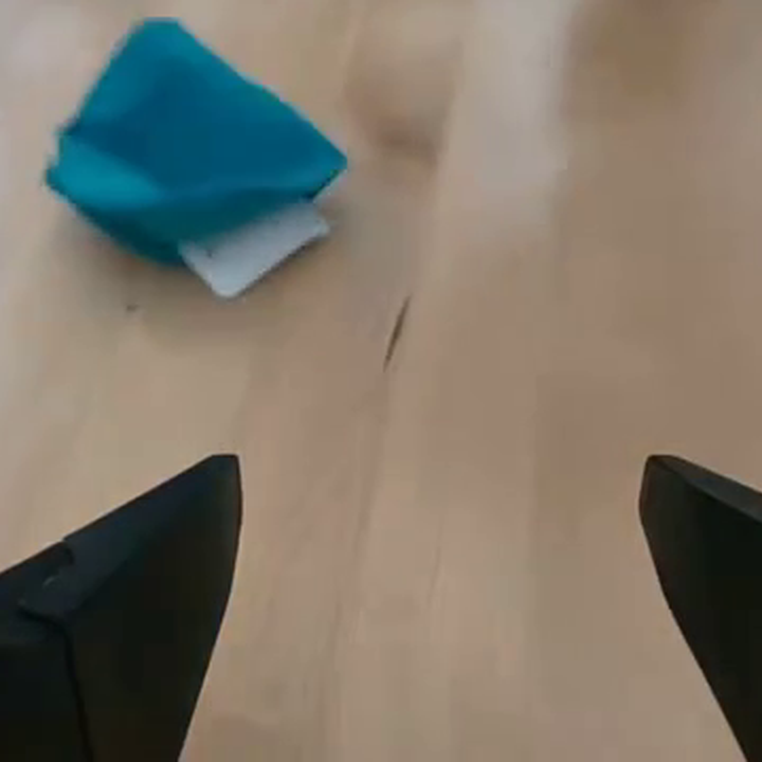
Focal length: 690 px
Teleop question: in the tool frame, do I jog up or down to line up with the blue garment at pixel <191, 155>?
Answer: up
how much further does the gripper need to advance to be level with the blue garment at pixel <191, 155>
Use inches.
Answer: 5.8 in
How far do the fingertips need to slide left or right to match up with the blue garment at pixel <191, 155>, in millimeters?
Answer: left by 74 mm
